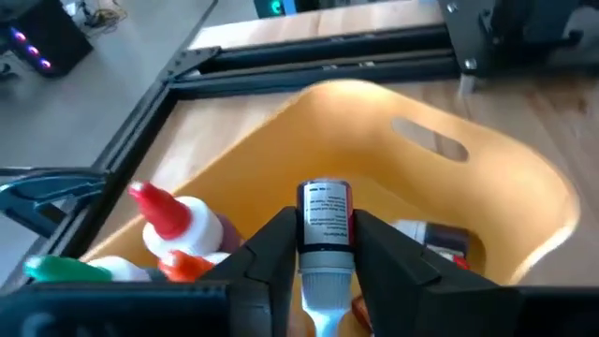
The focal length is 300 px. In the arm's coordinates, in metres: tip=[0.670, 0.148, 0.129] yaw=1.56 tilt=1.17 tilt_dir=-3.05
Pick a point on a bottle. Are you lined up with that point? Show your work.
Bottle: pixel (49, 268)
Going straight down, the gripper lands at: (329, 223)
Offset right in the image ≈ -0.085 m
Offset up in the image ≈ -0.020 m
Image right, in the arm's axes = (cos(yaw), sin(yaw)) = (cos(1.56), sin(1.56)) = (0.011, 1.000)
Image up, in the arm's axes = (-sin(yaw), cos(yaw)) = (-1.000, 0.011)
Move = offset right × image right + offset up × image up = -0.085 × (0.011, 1.000) + (-0.020) × (-1.000, 0.011) = (0.019, -0.085) m
New position = tip + move = (0.670, 0.148) + (0.019, -0.085) = (0.689, 0.063) m
Distance to move = √(0.019² + (-0.085)²) = 0.087 m
Lined up (within 0.02 m)? 0.087 ≥ 0.02, so no
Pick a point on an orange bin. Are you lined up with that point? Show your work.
Orange bin: pixel (498, 193)
Going straight down, the gripper lands at: (329, 223)
Offset right in the image ≈ 0.078 m
Offset up in the image ≈ 0.032 m
Image right, in the arm's axes = (cos(yaw), sin(yaw)) = (cos(1.56), sin(1.56)) = (0.011, 1.000)
Image up, in the arm's axes = (-sin(yaw), cos(yaw)) = (-1.000, 0.011)
Move = offset right × image right + offset up × image up = 0.078 × (0.011, 1.000) + 0.032 × (-1.000, 0.011) = (-0.031, 0.078) m
New position = tip + move = (0.670, 0.148) + (-0.031, 0.078) = (0.639, 0.226) m
Distance to move = √((-0.031)² + 0.078²) = 0.084 m
Lined up (within 0.02 m)? 0.084 ≥ 0.02, so no
